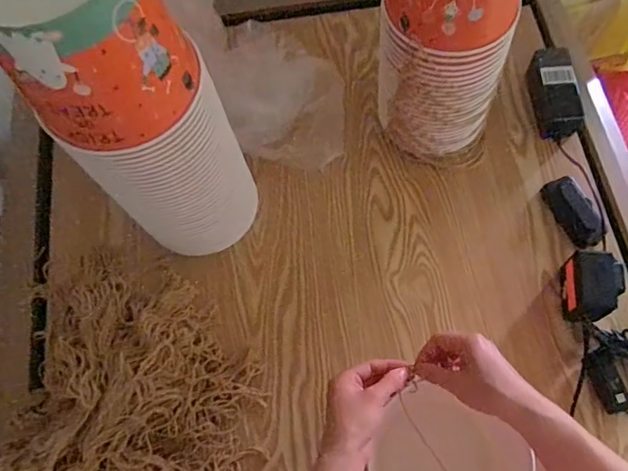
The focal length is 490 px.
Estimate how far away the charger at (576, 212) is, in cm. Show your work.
Endpoints: (550, 181), (597, 245)
Physical span: about 11.2 cm
Span in pixels = sqrt((597 - 550)^2 + (245 - 181)^2) = 79 px
Distance from the camera = focal length * physical span / span in pixels = 490 * 11.2 / 79 = 69.5 cm
